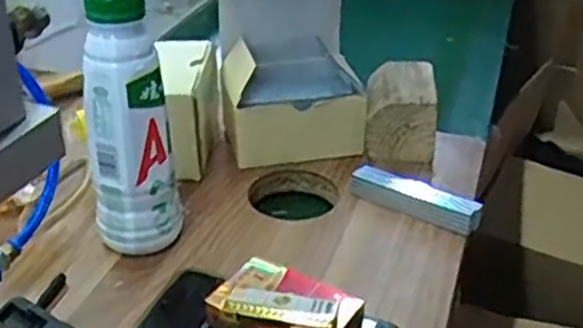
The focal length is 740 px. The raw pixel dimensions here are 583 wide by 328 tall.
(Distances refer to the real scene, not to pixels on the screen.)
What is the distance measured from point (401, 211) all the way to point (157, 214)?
0.203m

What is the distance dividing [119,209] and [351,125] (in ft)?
0.775

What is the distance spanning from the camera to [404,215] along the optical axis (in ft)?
2.019

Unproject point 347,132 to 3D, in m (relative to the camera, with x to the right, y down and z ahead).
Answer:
(0.052, -0.029, 0.687)

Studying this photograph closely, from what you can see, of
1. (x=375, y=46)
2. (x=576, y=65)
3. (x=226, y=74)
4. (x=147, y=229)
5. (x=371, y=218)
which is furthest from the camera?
(x=576, y=65)

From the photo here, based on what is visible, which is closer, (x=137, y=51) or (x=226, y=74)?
(x=137, y=51)

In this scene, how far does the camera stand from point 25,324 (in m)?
0.422

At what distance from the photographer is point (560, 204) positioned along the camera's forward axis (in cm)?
122.9

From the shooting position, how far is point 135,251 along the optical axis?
1.857 ft

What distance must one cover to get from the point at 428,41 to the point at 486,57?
92mm

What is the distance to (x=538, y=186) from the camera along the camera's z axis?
1.258m

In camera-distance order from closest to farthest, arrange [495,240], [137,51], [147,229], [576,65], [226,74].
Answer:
[137,51] < [147,229] < [226,74] < [495,240] < [576,65]

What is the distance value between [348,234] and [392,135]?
12.4 cm

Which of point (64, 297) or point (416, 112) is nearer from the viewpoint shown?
point (64, 297)

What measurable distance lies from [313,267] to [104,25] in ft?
0.787

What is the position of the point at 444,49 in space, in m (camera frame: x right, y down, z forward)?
(0.205, -0.154, 1.000)

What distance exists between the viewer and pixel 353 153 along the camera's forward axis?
69.9 cm

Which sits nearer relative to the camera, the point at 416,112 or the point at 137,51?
the point at 137,51

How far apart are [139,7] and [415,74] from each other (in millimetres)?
301

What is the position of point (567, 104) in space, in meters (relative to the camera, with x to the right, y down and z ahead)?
(0.664, -0.143, 1.790)

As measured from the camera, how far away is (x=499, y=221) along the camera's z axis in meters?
1.211

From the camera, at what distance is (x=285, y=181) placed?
0.692m

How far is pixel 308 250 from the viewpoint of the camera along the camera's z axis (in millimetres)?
591
